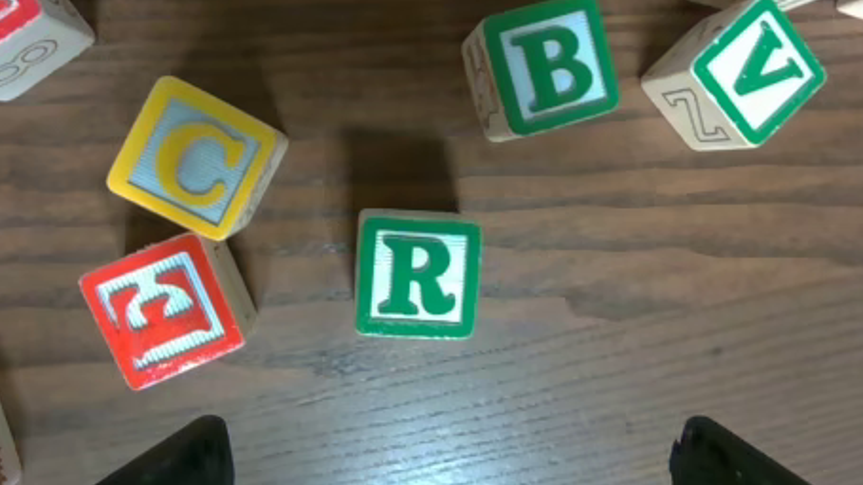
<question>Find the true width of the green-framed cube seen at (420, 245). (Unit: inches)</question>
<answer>Close to 1.2 inches.</answer>
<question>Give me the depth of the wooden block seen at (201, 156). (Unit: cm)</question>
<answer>Estimated at 14.1 centimetres.</answer>
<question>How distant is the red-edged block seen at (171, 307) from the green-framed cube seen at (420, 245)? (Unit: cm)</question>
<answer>Just about 6.0 centimetres.</answer>
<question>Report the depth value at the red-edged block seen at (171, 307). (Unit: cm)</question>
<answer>14.4 centimetres, roughly.</answer>
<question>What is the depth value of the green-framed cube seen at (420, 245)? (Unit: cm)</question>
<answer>The depth is 15.1 centimetres.</answer>
